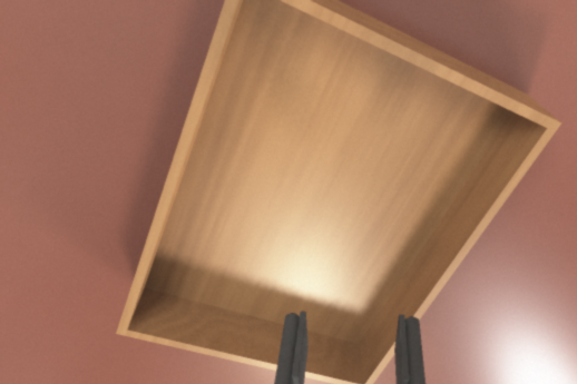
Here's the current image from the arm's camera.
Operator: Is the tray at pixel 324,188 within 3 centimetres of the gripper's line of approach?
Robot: Yep
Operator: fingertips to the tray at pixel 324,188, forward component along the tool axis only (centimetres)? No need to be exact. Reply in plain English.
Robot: The fingertips would come level with the tray at pixel 324,188 after a forward move of 5 centimetres.
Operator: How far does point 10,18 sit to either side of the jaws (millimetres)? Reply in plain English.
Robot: In the left-right direction, point 10,18 is displaced from the claw by 102 millimetres left.
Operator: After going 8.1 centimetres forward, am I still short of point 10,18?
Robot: Nope
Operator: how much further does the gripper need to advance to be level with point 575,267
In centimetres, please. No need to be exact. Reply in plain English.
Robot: For the fingertips to be even with point 575,267, the arm must advance 6 centimetres.
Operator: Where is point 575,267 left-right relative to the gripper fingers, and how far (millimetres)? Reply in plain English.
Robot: The left/right gap between the gripper fingers and point 575,267 measures 99 millimetres right.
